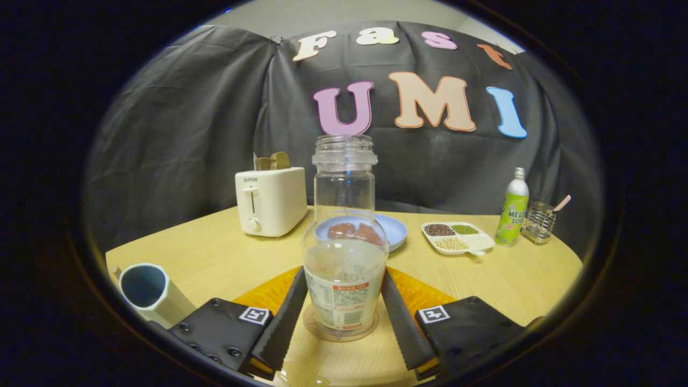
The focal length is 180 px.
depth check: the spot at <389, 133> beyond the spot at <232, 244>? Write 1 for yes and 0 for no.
1
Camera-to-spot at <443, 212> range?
about 64.6 centimeters
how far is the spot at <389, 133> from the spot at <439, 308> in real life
about 71.7 centimeters
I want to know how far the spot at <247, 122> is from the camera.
about 85.2 centimeters
